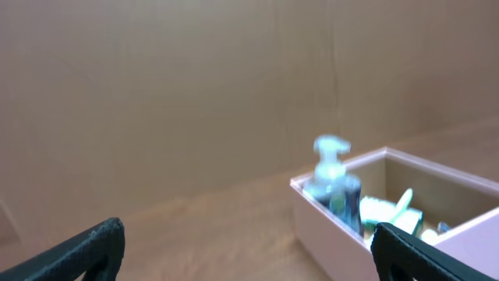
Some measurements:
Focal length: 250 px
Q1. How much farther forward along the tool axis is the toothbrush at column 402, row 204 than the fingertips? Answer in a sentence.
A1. Measured along the approach axis, the fingertips are short of the toothbrush at column 402, row 204 by 0.232 m.

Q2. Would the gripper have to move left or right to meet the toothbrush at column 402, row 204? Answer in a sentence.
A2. To bring the tool in line with the toothbrush at column 402, row 204, nudge it right.

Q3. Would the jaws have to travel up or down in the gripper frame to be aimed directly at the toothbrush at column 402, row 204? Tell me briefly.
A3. Move the gripper down.

